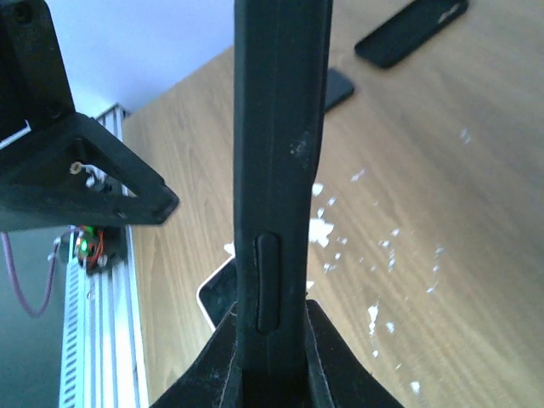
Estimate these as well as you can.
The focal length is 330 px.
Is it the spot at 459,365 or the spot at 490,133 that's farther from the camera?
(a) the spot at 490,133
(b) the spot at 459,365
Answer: a
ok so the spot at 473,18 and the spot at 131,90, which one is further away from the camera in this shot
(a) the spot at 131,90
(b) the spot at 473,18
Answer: a
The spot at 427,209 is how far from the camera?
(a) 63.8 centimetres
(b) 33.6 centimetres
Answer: b
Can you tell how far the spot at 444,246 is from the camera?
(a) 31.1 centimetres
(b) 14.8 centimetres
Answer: a
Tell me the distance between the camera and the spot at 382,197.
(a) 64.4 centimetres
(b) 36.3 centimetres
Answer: b
